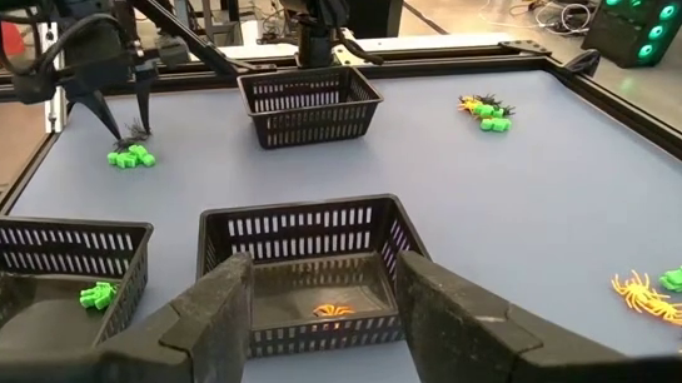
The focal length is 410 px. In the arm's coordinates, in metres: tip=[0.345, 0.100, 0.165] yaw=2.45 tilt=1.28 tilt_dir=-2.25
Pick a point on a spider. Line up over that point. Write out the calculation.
Spider: at (635, 289)
Where the gripper would land: below the image
Gap right in the image: about 0.246 m
Gap up in the image: about 0.132 m
Image right, in the arm's axes = (cos(yaw), sin(yaw)) = (cos(2.45), sin(2.45)) = (-0.770, 0.638)
Image up, in the arm's axes = (-sin(yaw), cos(yaw)) = (-0.638, -0.770)
Move = gap right * image right + gap up * image up = 0.246 * (-0.770, 0.638) + 0.132 * (-0.638, -0.770) = (-0.274, 0.055) m
New position = tip + move = (0.345, 0.100) + (-0.274, 0.055) = (0.071, 0.155) m
Length of the move = sqrt((-0.274)^2 + 0.055^2) = 0.279 m
Lined up before the move (within 0.02 m)? 0.279 >= 0.02, so no
